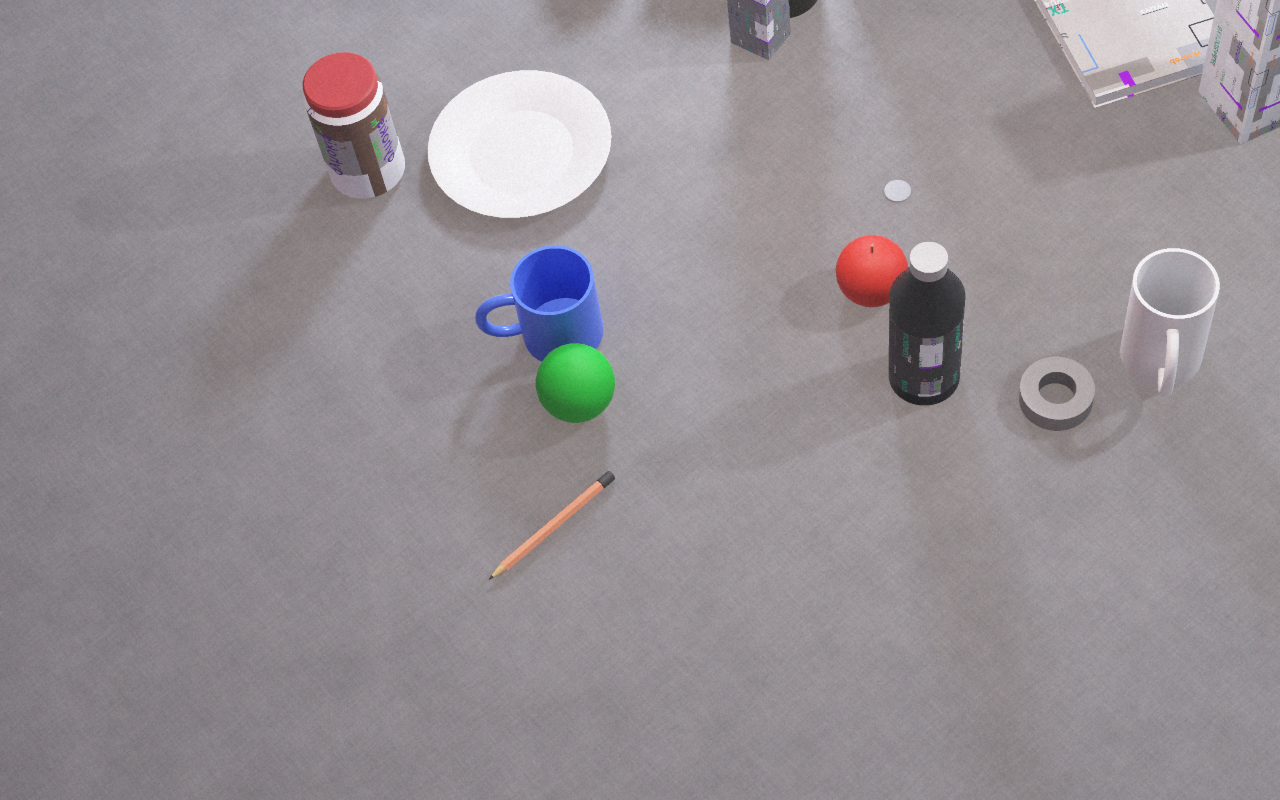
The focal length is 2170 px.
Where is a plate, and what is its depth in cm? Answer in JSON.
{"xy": [519, 144], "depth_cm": 204.2}
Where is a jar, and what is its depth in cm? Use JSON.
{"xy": [353, 125], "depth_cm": 193.3}
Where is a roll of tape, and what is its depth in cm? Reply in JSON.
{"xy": [1058, 375], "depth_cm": 184.9}
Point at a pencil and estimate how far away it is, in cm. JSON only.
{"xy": [554, 523], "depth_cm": 182.4}
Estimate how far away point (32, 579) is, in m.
1.85
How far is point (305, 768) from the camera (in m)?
1.74
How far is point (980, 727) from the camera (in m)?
1.71
